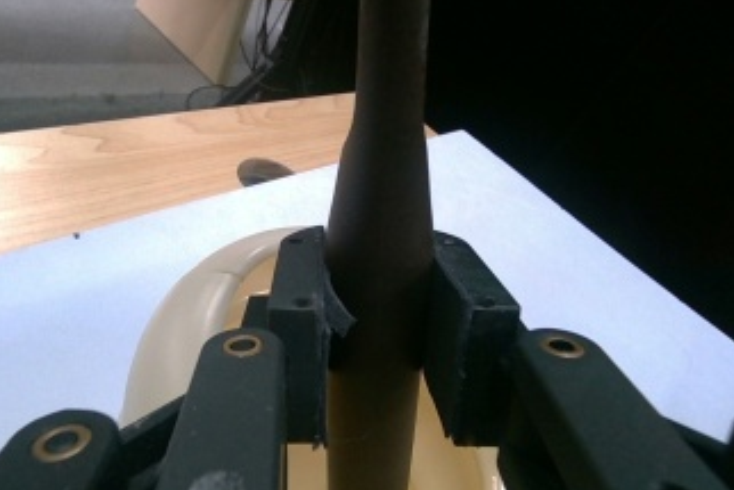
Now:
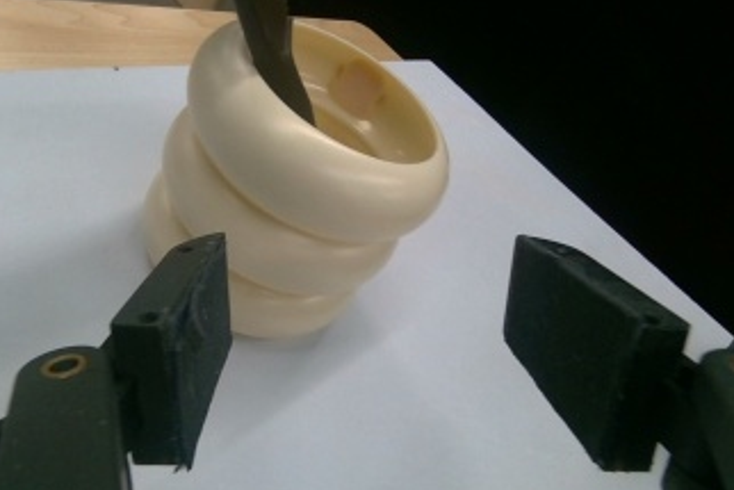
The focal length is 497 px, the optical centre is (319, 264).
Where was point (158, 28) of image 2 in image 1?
[143, 146]
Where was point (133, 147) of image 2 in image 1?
[92, 363]
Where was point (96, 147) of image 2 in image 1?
[38, 378]
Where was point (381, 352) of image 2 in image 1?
out of view
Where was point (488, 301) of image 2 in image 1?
out of view
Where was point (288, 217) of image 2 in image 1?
out of view
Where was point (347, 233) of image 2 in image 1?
out of view
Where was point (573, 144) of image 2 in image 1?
[617, 183]
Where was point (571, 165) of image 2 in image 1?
[616, 204]
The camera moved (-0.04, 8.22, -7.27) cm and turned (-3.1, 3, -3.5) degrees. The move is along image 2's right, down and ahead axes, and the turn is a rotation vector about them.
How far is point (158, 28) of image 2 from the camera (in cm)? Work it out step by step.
Same point in image 1: (143, 146)
Lens distortion: small
With the camera's turn undone = (143, 146) rotated by (3.1, -3, 3.5) degrees = (119, 103)
Parallax in y = 103 - 28 = 75 px
Pixels from centre = 103 - 264 = -161 px
Depth = (focal length * move down - pixels from centre * move ahead) / parallax = (497 * 8.22 - (-161) * (-7.27)) / 75 = (4085.34 - 1170.47) / 75 = 2914.87 / 75 = 38.9 cm
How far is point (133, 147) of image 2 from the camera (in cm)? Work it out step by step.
Same point in image 1: (92, 363)
Lens distortion: small
With the camera's turn undone = (92, 363) rotated by (3.1, -3, 3.5) degrees = (57, 323)
Parallax in y = 323 - 147 = 176 px
Pixels from centre = 323 - 264 = 59 px
Depth = (focal length * move down - pixels from centre * move ahead) / parallax = (497 * 8.22 - 59 * (-7.27)) / 176 = (4085.34 - (-428.93)) / 176 = 4514.27 / 176 = 25.6 cm
